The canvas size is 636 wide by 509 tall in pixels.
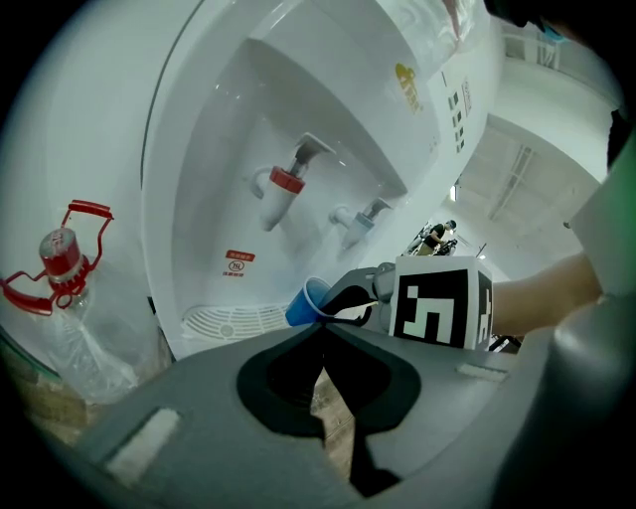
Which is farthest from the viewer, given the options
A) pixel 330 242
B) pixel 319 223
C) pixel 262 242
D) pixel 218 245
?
pixel 330 242

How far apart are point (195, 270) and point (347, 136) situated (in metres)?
0.22

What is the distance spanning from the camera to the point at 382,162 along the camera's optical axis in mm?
144

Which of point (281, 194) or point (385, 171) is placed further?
point (385, 171)

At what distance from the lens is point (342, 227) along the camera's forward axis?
0.23m

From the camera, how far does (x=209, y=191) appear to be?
0.11 metres

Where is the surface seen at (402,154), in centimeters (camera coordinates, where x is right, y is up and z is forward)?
(9.4, 11.1, 13.9)

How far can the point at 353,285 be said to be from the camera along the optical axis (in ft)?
0.59

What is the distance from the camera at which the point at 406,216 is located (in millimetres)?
855

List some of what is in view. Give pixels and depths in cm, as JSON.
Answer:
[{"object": "cup", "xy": [304, 302], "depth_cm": 21.4}, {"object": "red tap", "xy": [282, 183], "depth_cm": 9.0}]

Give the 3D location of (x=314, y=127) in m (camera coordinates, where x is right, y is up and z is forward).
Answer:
(-0.005, 0.112, 0.112)

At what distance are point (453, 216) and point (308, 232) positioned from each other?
6049mm

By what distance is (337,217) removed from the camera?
202 mm

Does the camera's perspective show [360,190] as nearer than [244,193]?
No

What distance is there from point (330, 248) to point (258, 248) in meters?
0.11

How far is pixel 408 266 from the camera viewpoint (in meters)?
0.10

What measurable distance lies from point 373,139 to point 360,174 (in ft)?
0.20

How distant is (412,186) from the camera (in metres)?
0.19
